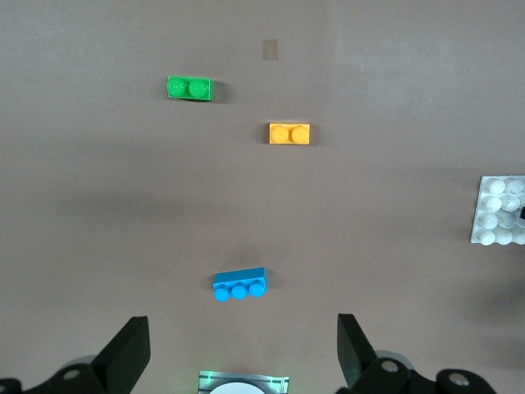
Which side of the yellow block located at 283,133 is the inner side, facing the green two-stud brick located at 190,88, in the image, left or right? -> left
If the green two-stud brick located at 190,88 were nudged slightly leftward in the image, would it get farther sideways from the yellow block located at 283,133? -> yes
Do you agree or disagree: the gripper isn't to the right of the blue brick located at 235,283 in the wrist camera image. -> disagree
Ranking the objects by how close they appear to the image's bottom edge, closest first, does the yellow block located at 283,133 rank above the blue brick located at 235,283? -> no
